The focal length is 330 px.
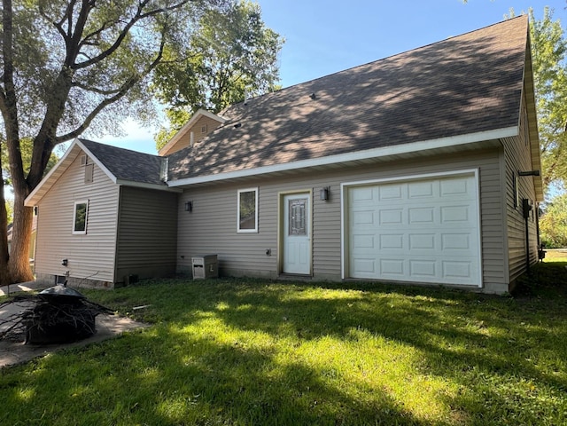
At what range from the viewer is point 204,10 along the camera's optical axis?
14281mm

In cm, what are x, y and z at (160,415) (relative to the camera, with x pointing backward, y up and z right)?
(-236, -144, -88)

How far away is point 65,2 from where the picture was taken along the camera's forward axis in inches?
485

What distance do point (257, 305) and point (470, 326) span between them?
2.99 m

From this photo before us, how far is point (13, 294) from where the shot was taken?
29.2 feet

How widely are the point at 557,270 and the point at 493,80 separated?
19.9 feet

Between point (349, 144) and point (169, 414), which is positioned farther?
point (349, 144)

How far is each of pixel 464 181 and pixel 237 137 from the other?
6973mm

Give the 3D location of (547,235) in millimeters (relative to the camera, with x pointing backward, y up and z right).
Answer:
(-21641, -1476, 17221)

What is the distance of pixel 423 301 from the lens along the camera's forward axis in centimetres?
502

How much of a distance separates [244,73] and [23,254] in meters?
17.7

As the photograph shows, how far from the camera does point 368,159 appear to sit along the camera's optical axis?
6.52m

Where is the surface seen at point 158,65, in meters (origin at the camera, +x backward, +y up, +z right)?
(-15.38, 6.85, -5.82)

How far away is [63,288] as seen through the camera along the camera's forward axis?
4.13m

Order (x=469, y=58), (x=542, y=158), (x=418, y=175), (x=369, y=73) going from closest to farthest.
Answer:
(x=418, y=175) → (x=469, y=58) → (x=369, y=73) → (x=542, y=158)

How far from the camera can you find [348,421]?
2203 millimetres

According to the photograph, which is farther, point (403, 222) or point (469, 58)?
point (469, 58)

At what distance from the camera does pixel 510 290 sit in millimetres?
5539

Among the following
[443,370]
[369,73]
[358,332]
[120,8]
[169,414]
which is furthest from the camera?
[120,8]

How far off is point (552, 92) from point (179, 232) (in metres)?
24.6

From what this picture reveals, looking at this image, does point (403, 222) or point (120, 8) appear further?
point (120, 8)

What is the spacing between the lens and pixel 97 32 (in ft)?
44.4

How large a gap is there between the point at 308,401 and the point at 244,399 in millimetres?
491
